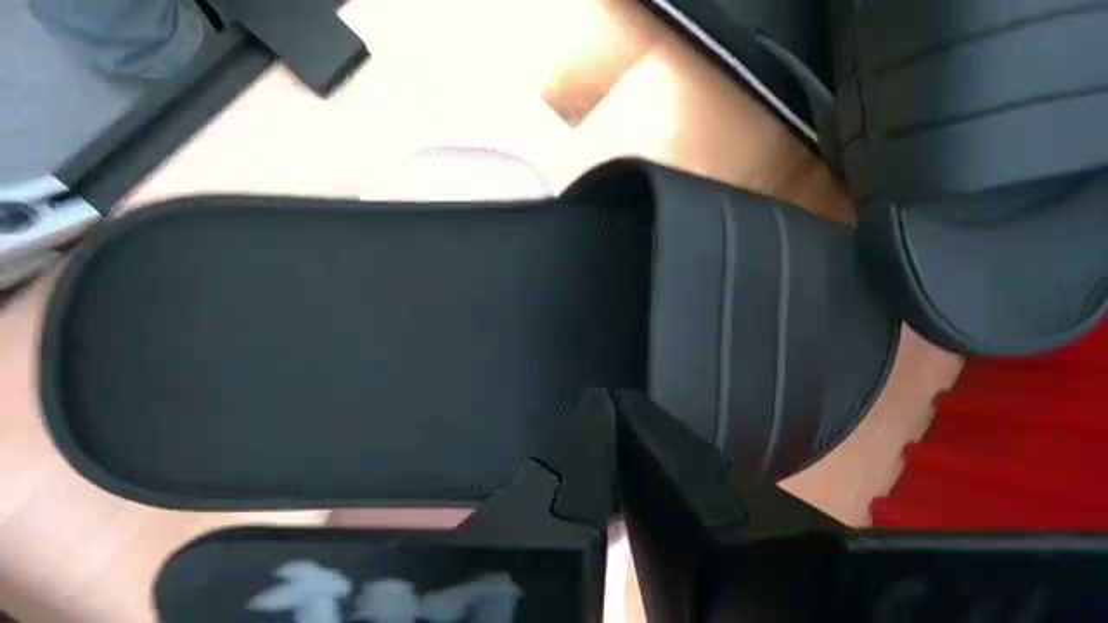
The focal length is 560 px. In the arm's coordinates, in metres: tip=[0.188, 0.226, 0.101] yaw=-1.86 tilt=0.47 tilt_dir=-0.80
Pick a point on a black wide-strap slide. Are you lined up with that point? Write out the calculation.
Black wide-strap slide: pixel (317, 353)
Spot straight below the gripper: (515, 376)
Error right in the image ≈ -0.066 m
Error up in the image ≈ 0.008 m
Image right, in the arm's axes = (cos(yaw), sin(yaw)) = (cos(-1.86), sin(-1.86)) = (-0.285, -0.958)
Image up, in the arm's axes = (-sin(yaw), cos(yaw)) = (0.958, -0.285)
Move = error right × image right + error up × image up = -0.066 × (-0.285, -0.958) + 0.008 × (0.958, -0.285) = (0.026, 0.061) m
New position = tip + move = (0.188, 0.226) + (0.026, 0.061) = (0.214, 0.287) m
Distance to move = √(0.026² + 0.061²) = 0.066 m
Lined up (within 0.02 m)? 0.066 ≥ 0.02, so no
